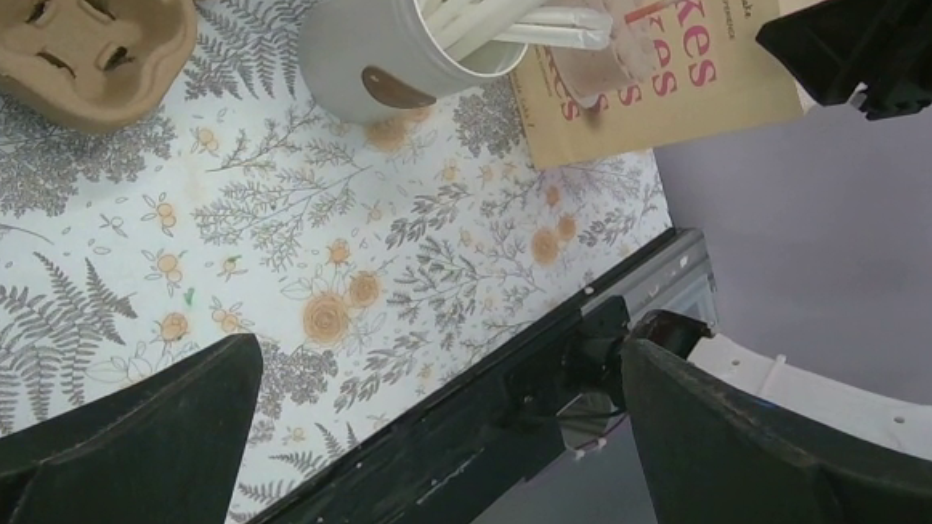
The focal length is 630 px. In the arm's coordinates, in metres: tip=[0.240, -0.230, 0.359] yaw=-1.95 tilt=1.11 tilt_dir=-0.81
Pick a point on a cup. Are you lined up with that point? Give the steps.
Cup: at (372, 63)
Where the gripper would land if lowered vertically: (113, 328)
Gap right in the image ≈ 0.133 m
Gap up in the image ≈ 0.182 m
Image right, in the arm's axes = (cos(yaw), sin(yaw)) = (cos(-1.95), sin(-1.95)) = (-0.370, -0.929)
Image up, in the arm's axes = (-sin(yaw), cos(yaw)) = (0.929, -0.370)
Move = gap right × image right + gap up × image up = 0.133 × (-0.370, -0.929) + 0.182 × (0.929, -0.370) = (0.120, -0.191) m
New position = tip + move = (0.240, -0.230) + (0.120, -0.191) = (0.360, -0.421) m
Distance to move = √(0.120² + (-0.191)²) = 0.226 m
Lined up (within 0.02 m)? 0.226 ≥ 0.02, so no
